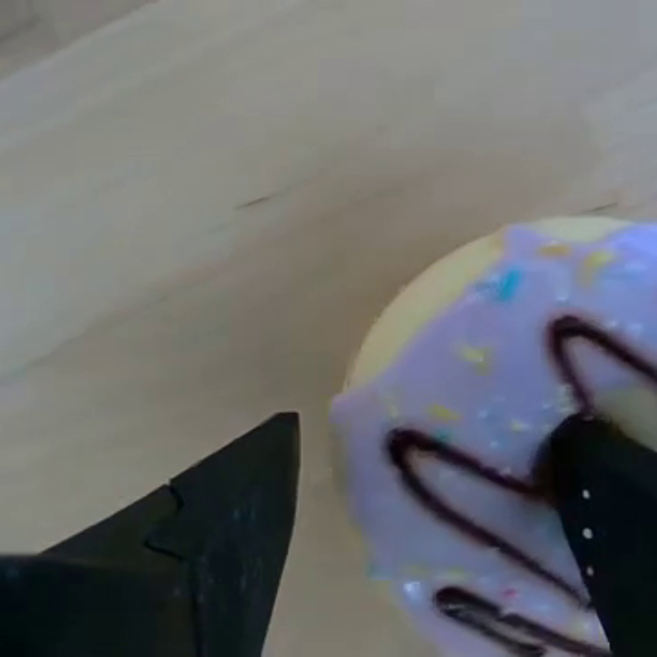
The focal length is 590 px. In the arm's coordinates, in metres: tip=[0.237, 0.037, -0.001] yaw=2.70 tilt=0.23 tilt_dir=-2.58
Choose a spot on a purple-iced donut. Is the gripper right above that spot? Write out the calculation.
Purple-iced donut: pixel (475, 387)
Where the gripper would land: (406, 437)
Error right in the image ≈ 0.007 m
Error up in the image ≈ 0.014 m
Image right, in the arm's axes = (cos(yaw), sin(yaw)) = (cos(2.70), sin(2.70)) = (-0.904, 0.427)
Image up, in the arm's axes = (-sin(yaw), cos(yaw)) = (-0.427, -0.904)
Move = error right * image right + error up * image up = 0.007 * (-0.904, 0.427) + 0.014 * (-0.427, -0.904) = (-0.012, -0.010) m
Goal = tip + move = (0.237, 0.037) + (-0.012, -0.010) = (0.225, 0.027) m
Distance to move = sqrt((-0.012)^2 + (-0.010)^2) = 0.016 m
Lined up (within 0.02 m)? 0.016 < 0.02, so yes
